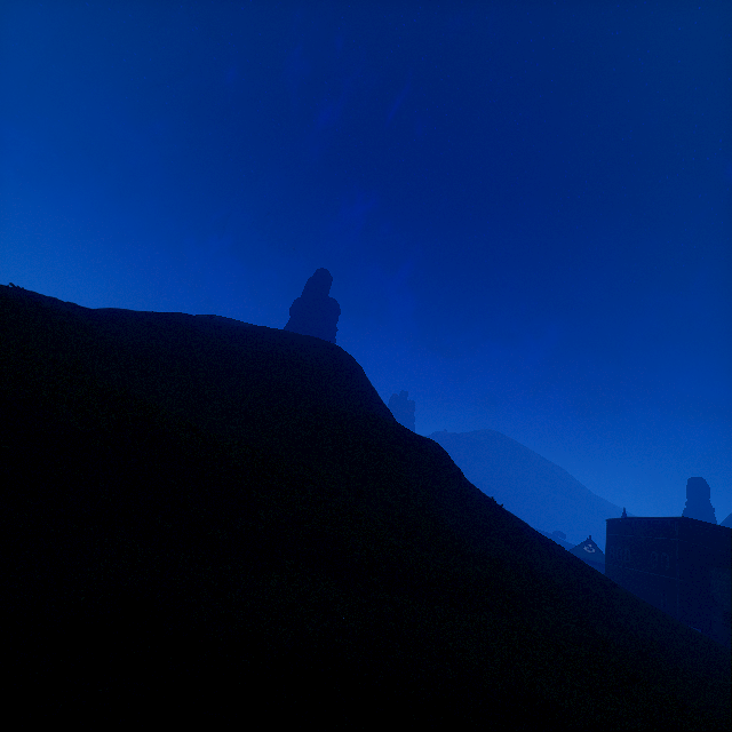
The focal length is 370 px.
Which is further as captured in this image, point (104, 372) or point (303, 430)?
point (303, 430)

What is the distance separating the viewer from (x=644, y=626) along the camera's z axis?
988 inches

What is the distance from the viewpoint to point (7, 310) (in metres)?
17.1

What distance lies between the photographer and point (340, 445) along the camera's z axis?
24.1 m

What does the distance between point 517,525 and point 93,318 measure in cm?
3919

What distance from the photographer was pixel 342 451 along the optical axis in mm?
23625

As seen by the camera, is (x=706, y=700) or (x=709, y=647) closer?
(x=706, y=700)

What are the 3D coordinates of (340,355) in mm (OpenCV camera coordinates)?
(-3309, -1397, 47062)

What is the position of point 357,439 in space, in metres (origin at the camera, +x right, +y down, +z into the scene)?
(-0.60, 5.13, 25.44)

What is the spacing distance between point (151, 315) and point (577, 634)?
40224mm

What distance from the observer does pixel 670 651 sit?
21.9 meters

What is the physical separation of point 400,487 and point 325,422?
24.7 ft

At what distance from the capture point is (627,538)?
1945 inches

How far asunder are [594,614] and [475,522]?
29.8ft

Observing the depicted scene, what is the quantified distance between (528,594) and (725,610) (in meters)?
32.3

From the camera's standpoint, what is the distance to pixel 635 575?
4600 cm

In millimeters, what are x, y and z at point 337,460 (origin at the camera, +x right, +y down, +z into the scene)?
(-1724, 5805, 22516)

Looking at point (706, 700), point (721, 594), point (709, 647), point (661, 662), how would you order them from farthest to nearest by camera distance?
1. point (721, 594)
2. point (709, 647)
3. point (661, 662)
4. point (706, 700)

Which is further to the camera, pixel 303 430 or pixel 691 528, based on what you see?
pixel 691 528

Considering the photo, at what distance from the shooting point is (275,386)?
100 ft

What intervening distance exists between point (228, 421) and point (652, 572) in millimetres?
51343

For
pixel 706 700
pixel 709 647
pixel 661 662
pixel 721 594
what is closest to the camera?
pixel 706 700

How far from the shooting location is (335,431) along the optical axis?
2581 centimetres
